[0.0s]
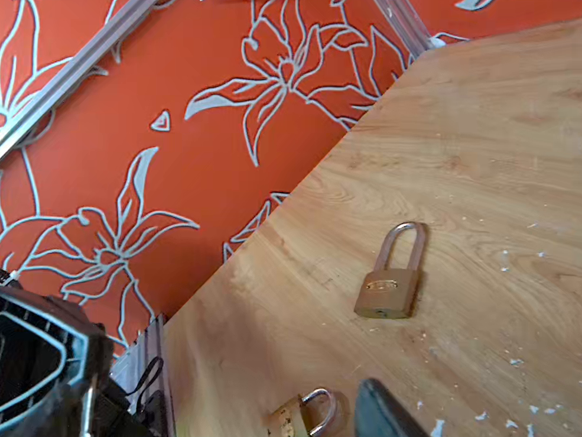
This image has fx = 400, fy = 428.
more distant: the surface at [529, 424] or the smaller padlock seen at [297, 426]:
smaller padlock seen at [297, 426]
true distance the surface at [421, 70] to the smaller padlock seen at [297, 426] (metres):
0.62
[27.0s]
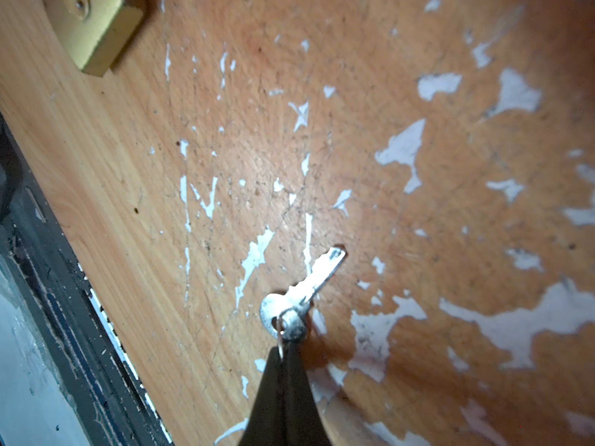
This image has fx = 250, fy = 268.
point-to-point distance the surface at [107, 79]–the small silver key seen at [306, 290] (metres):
0.13
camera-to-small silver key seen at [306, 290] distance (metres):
0.09
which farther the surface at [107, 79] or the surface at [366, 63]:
surface at [107, 79]
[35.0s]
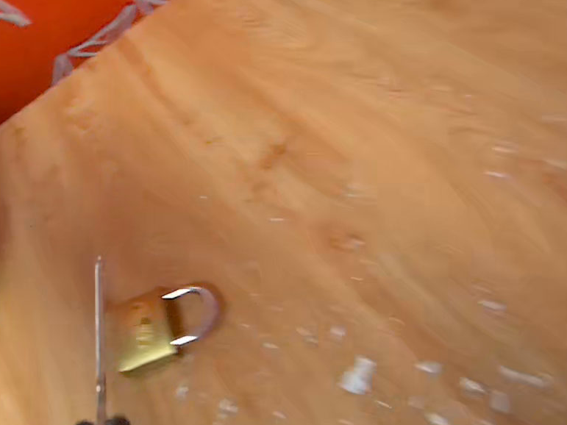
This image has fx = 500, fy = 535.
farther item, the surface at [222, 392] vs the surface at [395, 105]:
surface at [395, 105]
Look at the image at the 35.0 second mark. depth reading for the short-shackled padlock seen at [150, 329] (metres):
0.32
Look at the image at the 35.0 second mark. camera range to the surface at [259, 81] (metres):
0.47
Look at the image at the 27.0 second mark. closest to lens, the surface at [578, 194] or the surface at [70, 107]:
surface at [578, 194]
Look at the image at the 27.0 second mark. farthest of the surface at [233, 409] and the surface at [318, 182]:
surface at [233, 409]
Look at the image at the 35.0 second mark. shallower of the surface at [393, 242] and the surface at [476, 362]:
surface at [476, 362]
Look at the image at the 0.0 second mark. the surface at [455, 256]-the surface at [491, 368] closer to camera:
surface at [491, 368]
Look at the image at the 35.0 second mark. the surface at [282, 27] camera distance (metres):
0.50
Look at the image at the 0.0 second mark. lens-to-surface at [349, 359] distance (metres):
0.42
